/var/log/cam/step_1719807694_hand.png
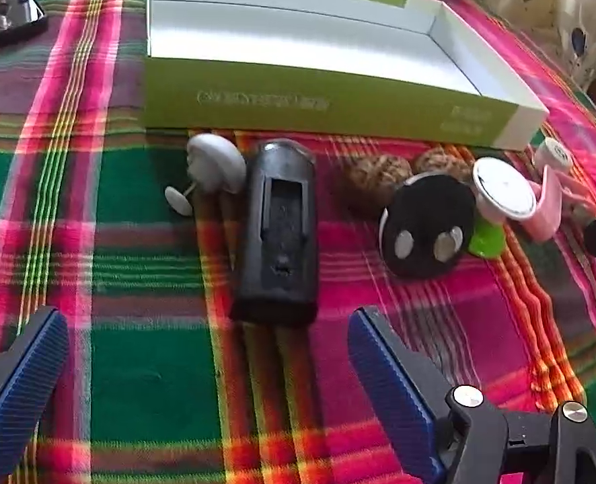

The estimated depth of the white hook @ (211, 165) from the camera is 14.1 centimetres.
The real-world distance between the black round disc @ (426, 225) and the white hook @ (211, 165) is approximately 8.3 centimetres.
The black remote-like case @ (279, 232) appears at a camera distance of 13.0 centimetres.
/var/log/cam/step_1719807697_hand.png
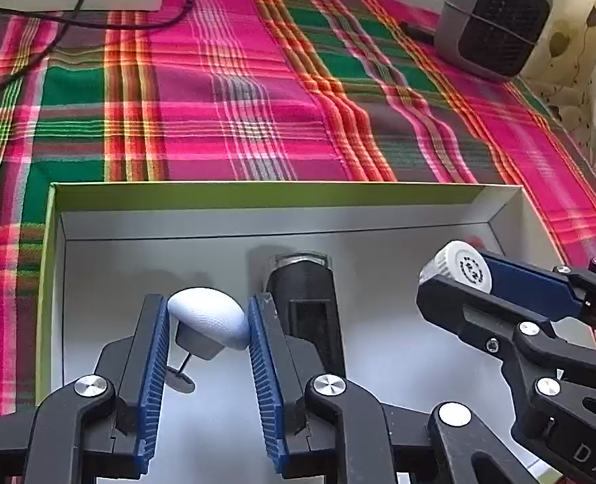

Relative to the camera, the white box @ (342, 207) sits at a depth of 18.0 centimetres.
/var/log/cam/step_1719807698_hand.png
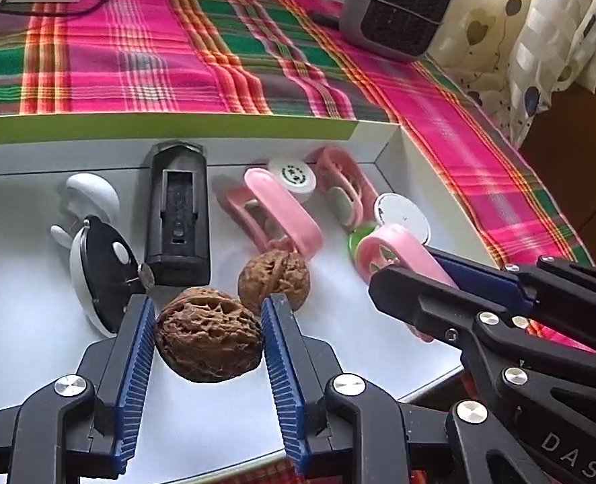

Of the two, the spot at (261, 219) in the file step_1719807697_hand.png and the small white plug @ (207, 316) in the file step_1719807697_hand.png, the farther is the spot at (261, 219) in the file step_1719807697_hand.png.
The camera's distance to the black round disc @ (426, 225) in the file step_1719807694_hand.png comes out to 15.2 centimetres.
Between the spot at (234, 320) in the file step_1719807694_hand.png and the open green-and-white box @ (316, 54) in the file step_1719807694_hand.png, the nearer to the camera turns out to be the spot at (234, 320) in the file step_1719807694_hand.png.
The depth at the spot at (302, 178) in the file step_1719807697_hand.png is 21.3 centimetres.
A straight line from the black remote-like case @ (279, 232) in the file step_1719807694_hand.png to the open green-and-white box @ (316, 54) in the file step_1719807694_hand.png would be 16.3 centimetres long.
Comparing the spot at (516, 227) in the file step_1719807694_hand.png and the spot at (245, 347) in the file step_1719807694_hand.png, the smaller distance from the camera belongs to the spot at (245, 347) in the file step_1719807694_hand.png.
